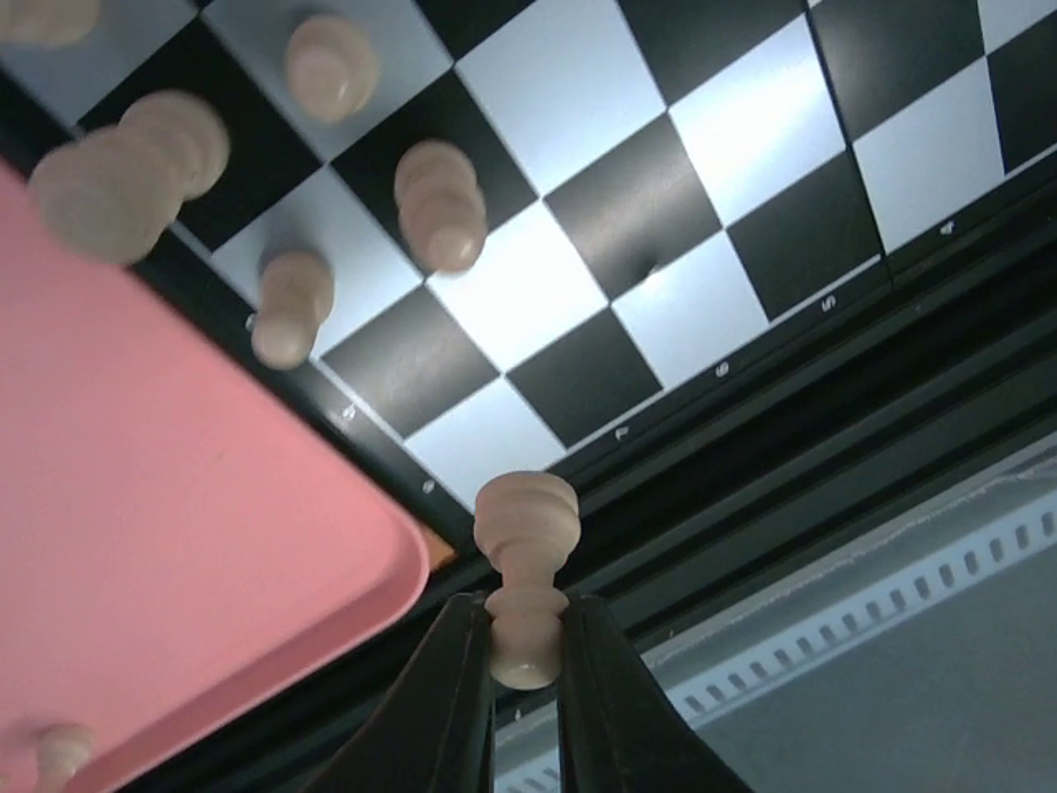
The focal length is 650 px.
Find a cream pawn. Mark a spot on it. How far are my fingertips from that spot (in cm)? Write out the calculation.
Where the fingertips would meet: pixel (527, 633), depth ≈ 9.5 cm
Cream pawn: pixel (526, 579), depth ≈ 9.1 cm
Forward = object depth − fingertip depth = 9.1 − 9.5 = -0.4 cm
Right of the fingertips ≈ 0.0 cm
Down from the fingertips ≈ -0.9 cm
Total distance = √(forward² + right² + down²) = √((-0.4)² + 0.0² + (-0.9)²) = 1.0 cm
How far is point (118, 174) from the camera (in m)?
0.084
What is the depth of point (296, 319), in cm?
12.0
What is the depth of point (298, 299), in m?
0.126
